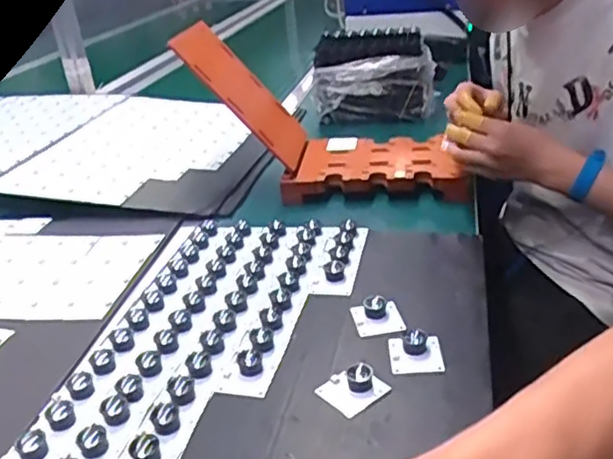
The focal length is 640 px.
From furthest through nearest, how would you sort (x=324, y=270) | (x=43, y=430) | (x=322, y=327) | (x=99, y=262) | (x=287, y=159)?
(x=287, y=159) → (x=99, y=262) → (x=324, y=270) → (x=322, y=327) → (x=43, y=430)

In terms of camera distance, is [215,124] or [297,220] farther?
[215,124]

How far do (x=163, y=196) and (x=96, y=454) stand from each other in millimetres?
481

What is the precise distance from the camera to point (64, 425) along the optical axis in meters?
0.511

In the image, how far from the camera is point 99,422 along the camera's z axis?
0.515m

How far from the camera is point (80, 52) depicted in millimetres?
1358

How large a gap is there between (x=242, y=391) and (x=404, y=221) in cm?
38.0

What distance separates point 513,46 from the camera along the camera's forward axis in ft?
2.923

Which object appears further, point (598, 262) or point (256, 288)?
point (598, 262)

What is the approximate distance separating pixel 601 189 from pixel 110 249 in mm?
603

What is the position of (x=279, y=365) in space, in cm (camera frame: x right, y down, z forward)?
(-2.4, 12.1, 56.8)

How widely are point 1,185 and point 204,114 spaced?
0.379 meters

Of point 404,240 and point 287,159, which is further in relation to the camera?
point 287,159

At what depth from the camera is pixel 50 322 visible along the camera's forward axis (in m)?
0.661

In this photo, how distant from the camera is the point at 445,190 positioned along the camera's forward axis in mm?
839

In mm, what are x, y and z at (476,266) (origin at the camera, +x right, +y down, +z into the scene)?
(183, 40, 689)

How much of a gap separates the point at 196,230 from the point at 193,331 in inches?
7.69

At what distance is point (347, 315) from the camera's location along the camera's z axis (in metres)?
0.620

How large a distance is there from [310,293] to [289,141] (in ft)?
0.997

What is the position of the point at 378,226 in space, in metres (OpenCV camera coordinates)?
(0.094, -0.004, 0.835)

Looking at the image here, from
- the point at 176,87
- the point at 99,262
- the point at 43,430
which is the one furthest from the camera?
the point at 176,87

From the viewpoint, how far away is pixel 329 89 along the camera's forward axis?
1.120 m

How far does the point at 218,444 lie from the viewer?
0.489 m
